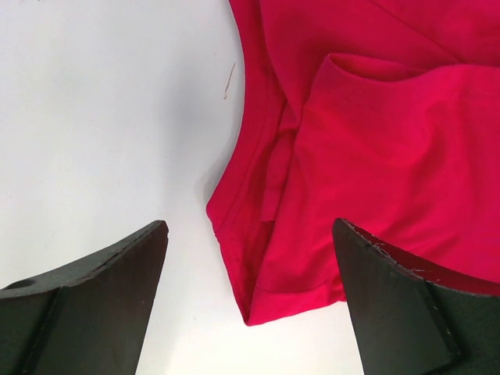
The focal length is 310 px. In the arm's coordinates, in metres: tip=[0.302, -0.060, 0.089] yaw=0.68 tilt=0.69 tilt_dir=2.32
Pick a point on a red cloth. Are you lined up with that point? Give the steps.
Red cloth: at (370, 125)
Going straight down, the gripper lands at: (256, 194)
Gap right in the picture ≈ 0.077 m
Gap up in the picture ≈ 0.049 m
Picture right, in the arm's axes = (cos(yaw), sin(yaw)) = (cos(0.68), sin(0.68)) = (0.778, 0.629)
Picture up, in the arm's axes = (-sin(yaw), cos(yaw)) = (-0.629, 0.778)
Move = gap right × picture right + gap up × picture up = 0.077 × (0.778, 0.629) + 0.049 × (-0.629, 0.778) = (0.029, 0.087) m
New position = tip + move = (0.302, -0.060) + (0.029, 0.087) = (0.331, 0.027) m
Length of the move = √(0.029² + 0.087²) = 0.092 m
Lined up (within 0.02 m)? 0.092 ≥ 0.02, so no
